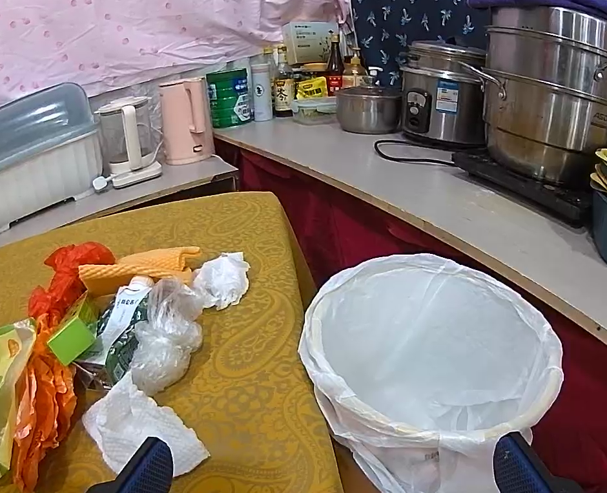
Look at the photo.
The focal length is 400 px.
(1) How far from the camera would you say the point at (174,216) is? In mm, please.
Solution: Approximately 690 mm.
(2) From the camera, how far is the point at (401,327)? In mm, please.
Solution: I'd say 490 mm.
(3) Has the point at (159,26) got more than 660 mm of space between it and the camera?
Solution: yes
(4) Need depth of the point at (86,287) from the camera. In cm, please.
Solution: About 41.9 cm.
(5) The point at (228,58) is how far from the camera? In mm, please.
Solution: Depth: 1252 mm.
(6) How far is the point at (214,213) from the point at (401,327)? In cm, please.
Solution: About 37.6 cm apart.
